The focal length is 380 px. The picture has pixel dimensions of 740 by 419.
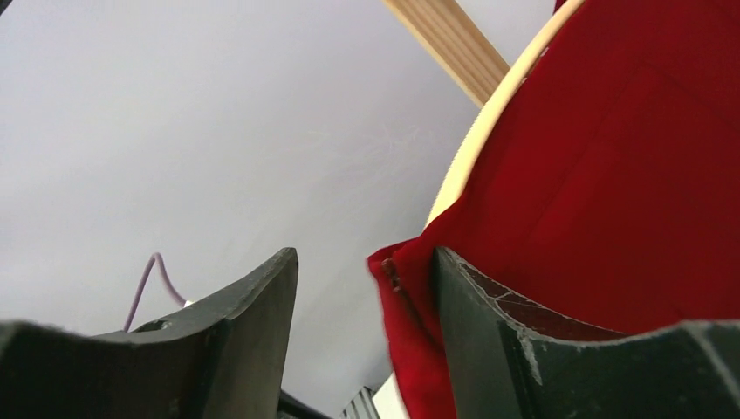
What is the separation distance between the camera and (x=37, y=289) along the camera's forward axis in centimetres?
64.5

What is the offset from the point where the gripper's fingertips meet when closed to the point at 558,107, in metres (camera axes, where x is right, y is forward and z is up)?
(0.092, 0.027, 0.065)

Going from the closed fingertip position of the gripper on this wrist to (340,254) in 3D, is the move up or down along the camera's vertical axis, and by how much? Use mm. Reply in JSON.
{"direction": "down", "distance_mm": 75}

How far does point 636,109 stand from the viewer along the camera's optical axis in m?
0.18

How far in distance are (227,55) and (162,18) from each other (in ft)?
0.35

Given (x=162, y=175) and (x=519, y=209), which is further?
(x=162, y=175)

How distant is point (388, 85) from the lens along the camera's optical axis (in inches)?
28.77

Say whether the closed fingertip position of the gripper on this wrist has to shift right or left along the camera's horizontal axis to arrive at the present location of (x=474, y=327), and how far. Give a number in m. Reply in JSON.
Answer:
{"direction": "right", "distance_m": 0.027}

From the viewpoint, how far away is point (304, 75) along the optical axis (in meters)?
0.68

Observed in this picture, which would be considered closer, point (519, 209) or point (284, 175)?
point (519, 209)

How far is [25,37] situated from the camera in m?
0.55

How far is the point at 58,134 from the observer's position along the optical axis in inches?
23.42

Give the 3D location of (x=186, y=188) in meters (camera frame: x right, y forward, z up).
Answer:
(-0.325, 0.672, 0.041)

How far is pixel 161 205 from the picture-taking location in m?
0.67

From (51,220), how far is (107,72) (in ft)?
0.86

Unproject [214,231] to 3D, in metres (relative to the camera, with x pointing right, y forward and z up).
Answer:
(-0.289, 0.706, -0.039)

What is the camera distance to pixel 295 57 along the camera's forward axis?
669mm

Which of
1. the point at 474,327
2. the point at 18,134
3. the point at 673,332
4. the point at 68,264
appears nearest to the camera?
the point at 673,332

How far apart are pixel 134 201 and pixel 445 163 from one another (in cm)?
60.0

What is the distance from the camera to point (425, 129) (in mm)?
778

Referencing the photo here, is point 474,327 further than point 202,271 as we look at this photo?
No

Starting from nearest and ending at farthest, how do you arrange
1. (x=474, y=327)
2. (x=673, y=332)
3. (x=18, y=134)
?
(x=673, y=332) < (x=474, y=327) < (x=18, y=134)

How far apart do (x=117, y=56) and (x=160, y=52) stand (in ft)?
0.20

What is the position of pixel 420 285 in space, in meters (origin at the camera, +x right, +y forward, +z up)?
(0.019, 0.141, -0.028)

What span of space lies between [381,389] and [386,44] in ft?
2.40

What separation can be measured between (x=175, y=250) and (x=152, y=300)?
0.11 m

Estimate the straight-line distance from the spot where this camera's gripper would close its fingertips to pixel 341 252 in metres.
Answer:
0.65
